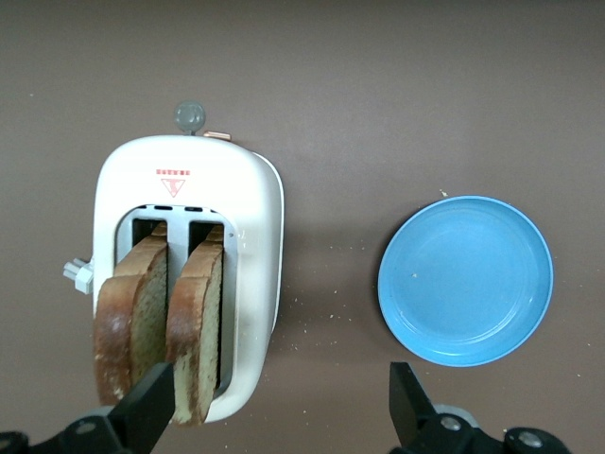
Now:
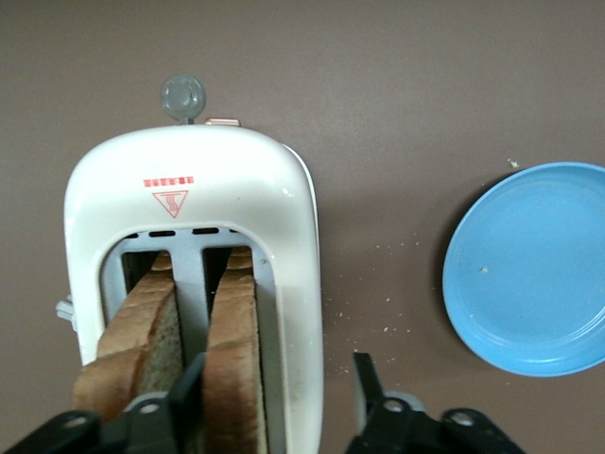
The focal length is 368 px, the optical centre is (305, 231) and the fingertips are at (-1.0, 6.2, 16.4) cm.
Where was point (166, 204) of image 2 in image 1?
[169, 187]
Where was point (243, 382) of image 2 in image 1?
[196, 296]
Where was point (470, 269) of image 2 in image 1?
[403, 273]
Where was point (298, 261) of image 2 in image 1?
[256, 238]
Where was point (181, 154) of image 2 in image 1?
[184, 155]
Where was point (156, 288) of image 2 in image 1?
[154, 244]
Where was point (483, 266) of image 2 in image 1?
[414, 272]
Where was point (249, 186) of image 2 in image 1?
[228, 183]
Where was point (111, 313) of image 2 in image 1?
[119, 259]
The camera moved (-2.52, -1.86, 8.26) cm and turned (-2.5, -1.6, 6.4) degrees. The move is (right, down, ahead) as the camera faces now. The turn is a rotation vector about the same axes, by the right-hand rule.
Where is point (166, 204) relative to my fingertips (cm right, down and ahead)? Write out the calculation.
Same point in image 1: (169, 187)
Lens distortion: small
With the camera's turn undone = (169, 187) rotated by (2.5, 1.6, -6.4) degrees = (175, 186)
Parallax in y = 186 - 204 = -18 px
Pixels from centre = 186 - 231 = -45 px
Depth = (focal length * move down - pixels from centre * move ahead) / parallax = (368 * (-1.86) - (-45) * 8.26) / (-18) = (-684.48 - (-371.7)) / (-18) = -312.78 / (-18) = 17.4 cm
Right of the camera = (x - centre x) * depth / focal length = (166 - 305) * 17.4 / 368 = -6.6 cm
Down from the camera = (y - centre y) * depth / focal length = (204 - 231) * 17.4 / 368 = -1.3 cm
From the fingertips = (right, down, depth) - fingertips = (-6.6, -1.3, 17.4) - (-1.0, 6.2, 16.4) = (-5.6, -7.5, 1.0) cm
Between the fingers? no
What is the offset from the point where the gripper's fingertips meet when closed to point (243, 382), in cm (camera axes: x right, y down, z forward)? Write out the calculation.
Same point in image 1: (196, 296)
Lens distortion: small
With the camera's turn undone = (196, 296) rotated by (2.5, 1.6, -6.4) degrees = (215, 290)
Parallax in y = 290 - 382 = -92 px
Pixels from centre = 290 - 231 = 59 px
Depth = (focal length * move down - pixels from centre * move ahead) / parallax = (368 * (-1.86) - 59 * 8.26) / (-92) = (-684.48 - 487.34) / (-92) = -1171.82 / (-92) = 12.7 cm
Right of the camera = (x - centre x) * depth / focal length = (243 - 305) * 12.7 / 368 = -2.1 cm
Down from the camera = (y - centre y) * depth / focal length = (382 - 231) * 12.7 / 368 = 5.2 cm
From the fingertips = (right, down, depth) - fingertips = (-2.1, 5.2, 12.7) - (-1.0, 6.2, 16.4) = (-1.1, -1.0, -3.7) cm
Between the fingers? maybe
